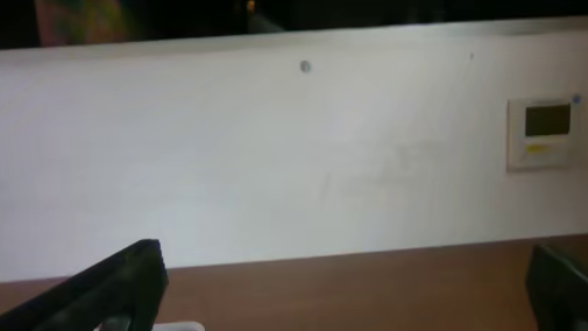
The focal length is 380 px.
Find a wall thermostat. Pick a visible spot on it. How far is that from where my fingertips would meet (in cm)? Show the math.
Where the fingertips would meet: at (340, 258), depth ≈ 9.5 cm
Wall thermostat: at (543, 119), depth ≈ 64.9 cm
Forward = object depth - fingertip depth = 64.9 - 9.5 = 55.4 cm
Right of the fingertips ≈ 34.9 cm
Down from the fingertips ≈ -3.5 cm
Distance = √(forward² + right² + down²) = √(55.4² + 34.9² + (-3.5)²) = 65.6 cm
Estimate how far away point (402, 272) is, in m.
0.61
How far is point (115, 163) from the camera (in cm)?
63.2
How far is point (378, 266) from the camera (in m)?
0.64
